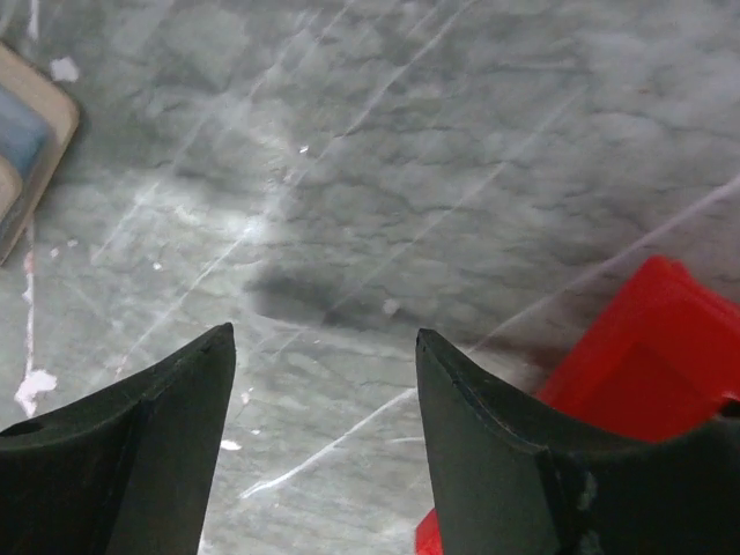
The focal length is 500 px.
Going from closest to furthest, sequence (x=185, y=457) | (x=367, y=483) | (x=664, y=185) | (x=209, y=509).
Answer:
(x=185, y=457), (x=664, y=185), (x=367, y=483), (x=209, y=509)

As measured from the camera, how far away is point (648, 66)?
0.114 metres

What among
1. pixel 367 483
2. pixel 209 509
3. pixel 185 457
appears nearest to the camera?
pixel 185 457

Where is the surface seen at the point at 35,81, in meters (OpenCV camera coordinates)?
(-0.090, -0.053, 0.129)

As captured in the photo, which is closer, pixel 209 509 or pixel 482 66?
pixel 482 66

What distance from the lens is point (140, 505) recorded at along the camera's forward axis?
7.9 cm

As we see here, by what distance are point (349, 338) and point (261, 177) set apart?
2.29 inches

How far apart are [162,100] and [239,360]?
3.47 inches

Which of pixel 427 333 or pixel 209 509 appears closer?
pixel 427 333

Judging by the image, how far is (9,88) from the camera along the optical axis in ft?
0.426

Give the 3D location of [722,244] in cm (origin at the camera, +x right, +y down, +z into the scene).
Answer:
(9.0, -0.8, 13.2)

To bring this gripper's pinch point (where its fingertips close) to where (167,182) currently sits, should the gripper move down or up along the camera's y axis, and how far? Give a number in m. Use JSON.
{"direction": "up", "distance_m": 0.046}

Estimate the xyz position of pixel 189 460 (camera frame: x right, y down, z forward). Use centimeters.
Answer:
(-3.8, 3.8, 10.2)

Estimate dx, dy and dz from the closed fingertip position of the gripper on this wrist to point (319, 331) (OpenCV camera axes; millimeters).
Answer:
(-2, -1, 14)

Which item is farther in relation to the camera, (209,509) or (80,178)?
(209,509)

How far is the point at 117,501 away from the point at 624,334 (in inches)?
4.17

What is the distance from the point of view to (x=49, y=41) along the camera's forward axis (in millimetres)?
125

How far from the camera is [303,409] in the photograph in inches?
7.14

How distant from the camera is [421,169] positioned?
0.131 metres

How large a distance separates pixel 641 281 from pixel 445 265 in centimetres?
4.9

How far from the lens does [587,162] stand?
0.126 metres

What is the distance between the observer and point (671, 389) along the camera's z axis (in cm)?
11.2

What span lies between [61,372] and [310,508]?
11.5cm

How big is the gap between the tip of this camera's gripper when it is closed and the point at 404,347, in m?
0.028

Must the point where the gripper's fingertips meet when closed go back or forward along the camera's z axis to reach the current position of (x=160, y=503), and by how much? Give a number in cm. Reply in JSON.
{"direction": "back", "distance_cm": 6.2}

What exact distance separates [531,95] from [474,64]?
15 mm

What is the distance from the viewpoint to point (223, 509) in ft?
0.722
